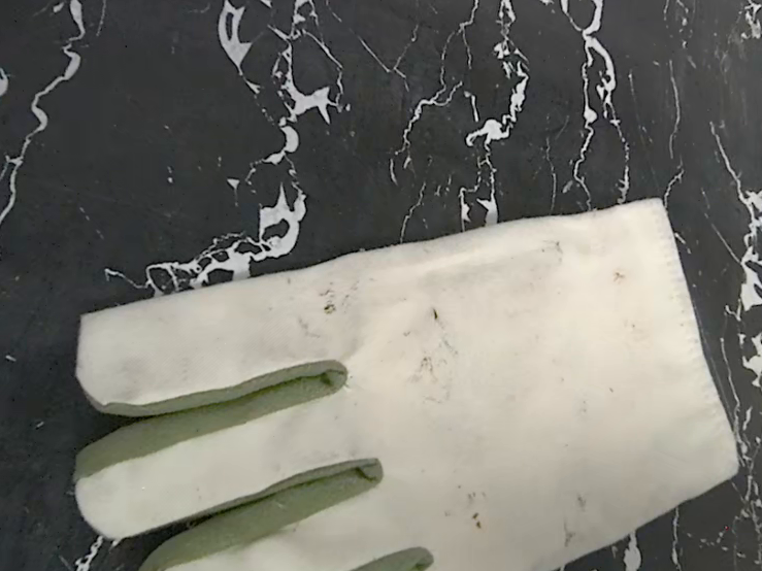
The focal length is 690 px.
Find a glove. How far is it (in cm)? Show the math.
Location: (430, 416)
Edges: (102, 534), (713, 381)
Apparent size = sqrt((713 - 102)^2 + (534 - 381)^2) = 630 px
Physical size: about 25.4 cm
Depth = focal length * physical size / apparent size = 690 * 25.4 / 630 = 27.8 cm
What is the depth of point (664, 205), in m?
0.35
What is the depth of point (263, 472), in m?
0.23
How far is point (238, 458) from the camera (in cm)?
23.2
